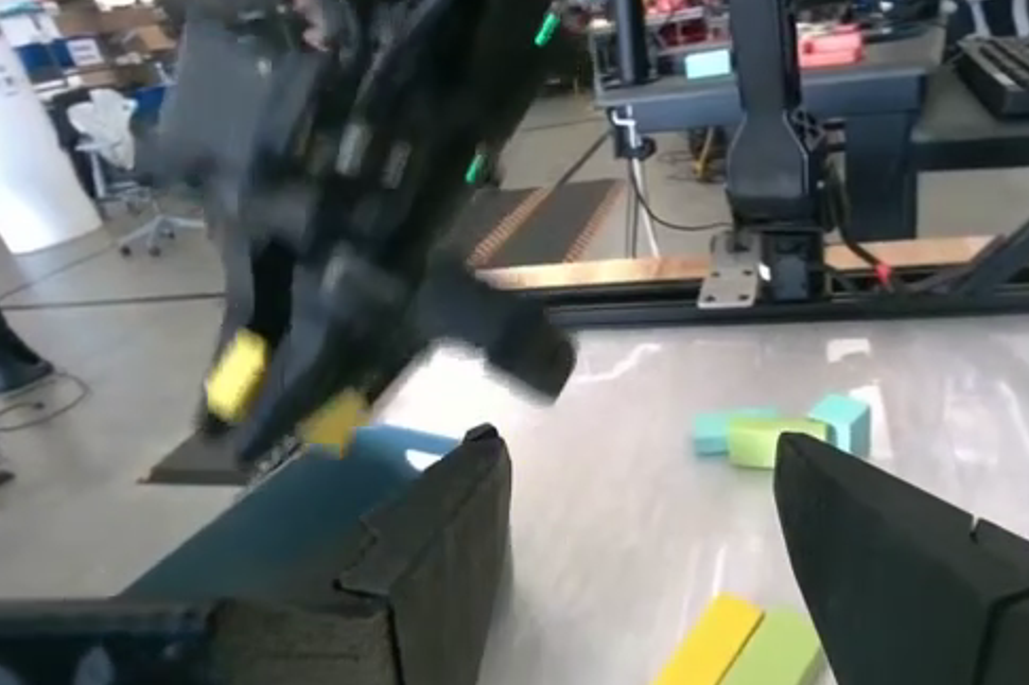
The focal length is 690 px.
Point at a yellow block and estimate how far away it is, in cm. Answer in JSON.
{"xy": [688, 679], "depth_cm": 31.2}
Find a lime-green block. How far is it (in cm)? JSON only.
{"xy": [773, 673], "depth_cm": 30.8}
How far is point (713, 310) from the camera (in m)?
0.635
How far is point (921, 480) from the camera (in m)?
0.417
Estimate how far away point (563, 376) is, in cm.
23.8
